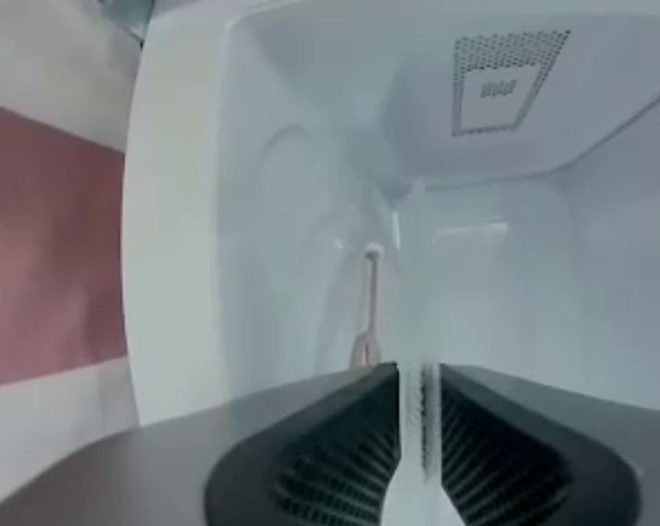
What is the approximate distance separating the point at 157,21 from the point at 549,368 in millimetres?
352

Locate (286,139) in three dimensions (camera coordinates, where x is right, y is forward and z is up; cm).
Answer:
(-1.5, 10.7, 4.0)

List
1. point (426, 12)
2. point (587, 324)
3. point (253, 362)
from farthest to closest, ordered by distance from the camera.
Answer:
point (587, 324)
point (253, 362)
point (426, 12)

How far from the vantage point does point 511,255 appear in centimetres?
27.8

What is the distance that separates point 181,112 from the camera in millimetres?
78

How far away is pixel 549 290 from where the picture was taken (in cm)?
26.4

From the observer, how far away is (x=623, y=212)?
0.536 feet

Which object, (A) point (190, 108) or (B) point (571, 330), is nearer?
(A) point (190, 108)

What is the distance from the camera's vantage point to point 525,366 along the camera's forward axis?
0.896 feet

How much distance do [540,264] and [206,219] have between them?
0.29 meters

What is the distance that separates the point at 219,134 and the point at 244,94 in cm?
1.6

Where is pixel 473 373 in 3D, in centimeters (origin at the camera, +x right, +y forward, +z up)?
(4.3, 9.9, -3.6)

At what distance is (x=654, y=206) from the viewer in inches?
5.04

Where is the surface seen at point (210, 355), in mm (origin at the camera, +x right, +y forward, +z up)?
(-26, 76, -20)

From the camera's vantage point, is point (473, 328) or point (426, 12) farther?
point (473, 328)

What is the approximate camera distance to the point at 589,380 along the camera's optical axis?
24.2cm

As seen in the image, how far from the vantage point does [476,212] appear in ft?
0.95

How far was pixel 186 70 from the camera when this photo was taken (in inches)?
3.10

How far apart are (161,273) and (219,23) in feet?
0.21

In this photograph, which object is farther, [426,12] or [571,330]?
[571,330]

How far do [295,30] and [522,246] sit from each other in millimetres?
274

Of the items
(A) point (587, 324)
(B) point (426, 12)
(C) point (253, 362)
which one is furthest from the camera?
(A) point (587, 324)

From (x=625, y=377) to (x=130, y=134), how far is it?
304 mm
